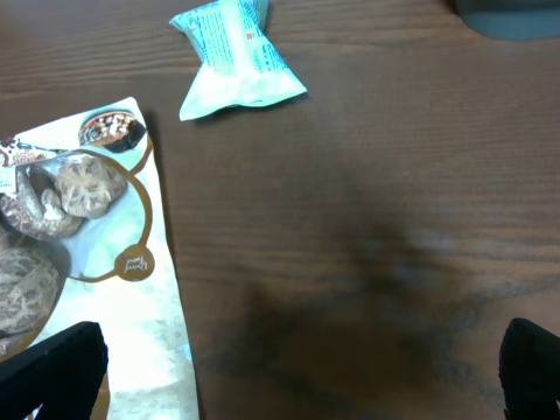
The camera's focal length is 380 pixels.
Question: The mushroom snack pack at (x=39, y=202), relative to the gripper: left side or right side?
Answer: Left, judging by the image.

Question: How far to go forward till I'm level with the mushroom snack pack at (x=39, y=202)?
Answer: Estimated 131 mm.

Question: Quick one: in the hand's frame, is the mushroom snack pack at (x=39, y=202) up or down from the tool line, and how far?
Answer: Move 22 mm down.

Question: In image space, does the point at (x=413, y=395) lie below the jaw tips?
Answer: Yes.

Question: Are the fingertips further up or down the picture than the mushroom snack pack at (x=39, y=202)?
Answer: In the picture, the fingertips appear further down.

